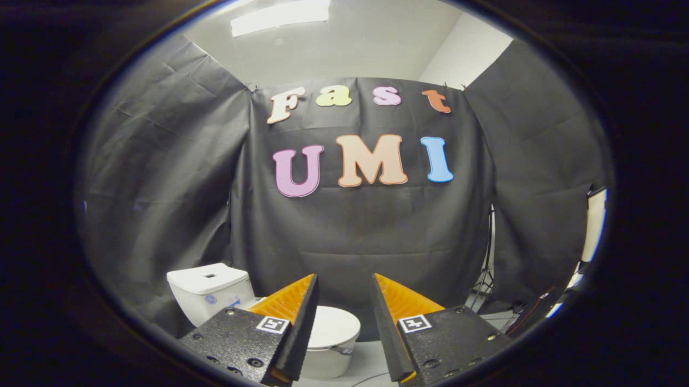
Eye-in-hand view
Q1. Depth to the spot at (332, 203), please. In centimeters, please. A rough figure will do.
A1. The spot at (332, 203) sits about 77 cm away.

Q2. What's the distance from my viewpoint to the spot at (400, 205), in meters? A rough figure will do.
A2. It's 0.74 m away.

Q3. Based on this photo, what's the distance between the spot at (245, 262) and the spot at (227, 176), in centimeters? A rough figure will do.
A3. About 52 cm, straight-line.

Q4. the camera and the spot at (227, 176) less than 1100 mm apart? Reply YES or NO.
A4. YES.

